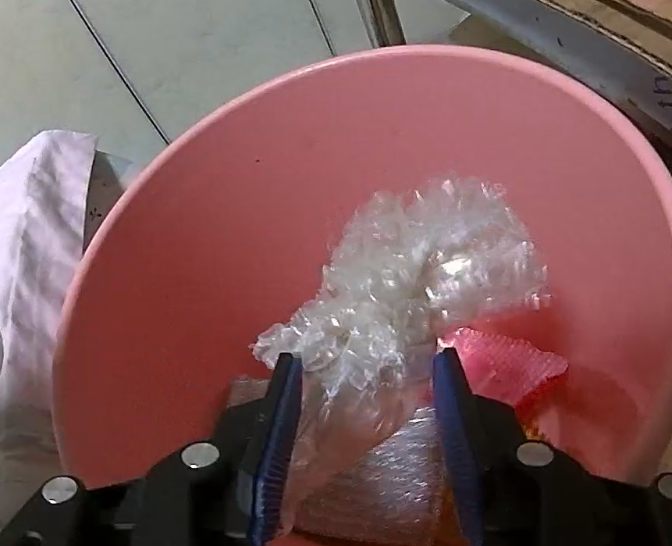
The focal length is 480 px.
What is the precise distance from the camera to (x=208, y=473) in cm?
7.4

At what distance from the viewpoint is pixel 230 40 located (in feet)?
2.783

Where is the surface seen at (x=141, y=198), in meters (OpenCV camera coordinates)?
(-0.090, -0.033, 0.207)

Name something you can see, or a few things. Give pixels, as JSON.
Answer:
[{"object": "crumpled clear plastic bag", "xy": [412, 265]}]

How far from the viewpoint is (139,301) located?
204mm

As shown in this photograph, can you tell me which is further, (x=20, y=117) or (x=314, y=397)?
(x=20, y=117)

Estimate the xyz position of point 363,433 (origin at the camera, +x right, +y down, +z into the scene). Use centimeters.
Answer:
(0.7, 4.1, 11.7)

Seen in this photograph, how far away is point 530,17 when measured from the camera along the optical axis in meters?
0.188

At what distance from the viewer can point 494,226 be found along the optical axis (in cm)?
11.9

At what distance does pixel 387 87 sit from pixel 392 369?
14.2 cm

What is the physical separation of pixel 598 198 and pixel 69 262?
0.264 metres

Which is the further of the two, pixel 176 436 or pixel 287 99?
pixel 287 99

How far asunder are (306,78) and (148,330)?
0.137 meters

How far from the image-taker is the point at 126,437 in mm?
166

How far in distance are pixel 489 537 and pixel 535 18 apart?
20.9 centimetres

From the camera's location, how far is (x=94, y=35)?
739 millimetres

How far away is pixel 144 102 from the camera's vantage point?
87.8 cm

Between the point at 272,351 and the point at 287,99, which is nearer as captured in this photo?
the point at 272,351
